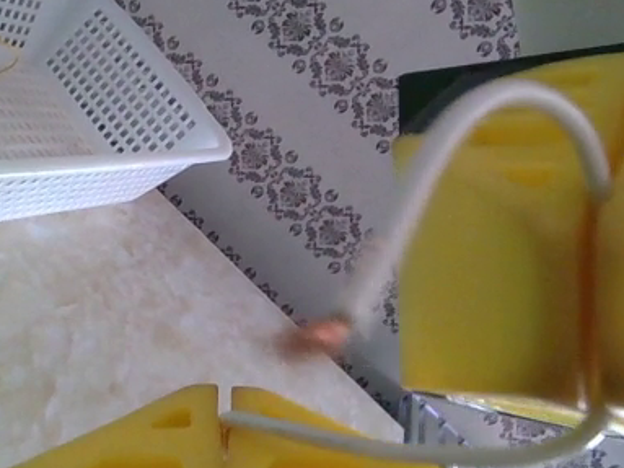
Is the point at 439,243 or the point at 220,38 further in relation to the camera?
the point at 220,38

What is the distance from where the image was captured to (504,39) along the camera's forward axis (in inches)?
24.31

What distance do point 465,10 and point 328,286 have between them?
318 millimetres

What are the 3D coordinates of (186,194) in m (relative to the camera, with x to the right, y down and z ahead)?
(-0.144, -0.045, 0.725)

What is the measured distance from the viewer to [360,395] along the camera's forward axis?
0.667m

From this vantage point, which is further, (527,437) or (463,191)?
(527,437)

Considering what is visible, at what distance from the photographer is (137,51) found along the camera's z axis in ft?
1.947

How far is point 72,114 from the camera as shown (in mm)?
595

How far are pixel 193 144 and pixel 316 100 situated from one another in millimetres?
156

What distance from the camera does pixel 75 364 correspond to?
41.3cm

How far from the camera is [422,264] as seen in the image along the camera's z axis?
0.248 ft

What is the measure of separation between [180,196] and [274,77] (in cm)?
17.7

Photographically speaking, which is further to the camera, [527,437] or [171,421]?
[527,437]

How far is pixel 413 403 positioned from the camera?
73.8 centimetres

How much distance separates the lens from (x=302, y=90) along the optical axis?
66.5cm

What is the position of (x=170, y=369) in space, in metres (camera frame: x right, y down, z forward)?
(-0.107, 0.101, 0.479)

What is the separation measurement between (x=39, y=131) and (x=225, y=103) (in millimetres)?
212
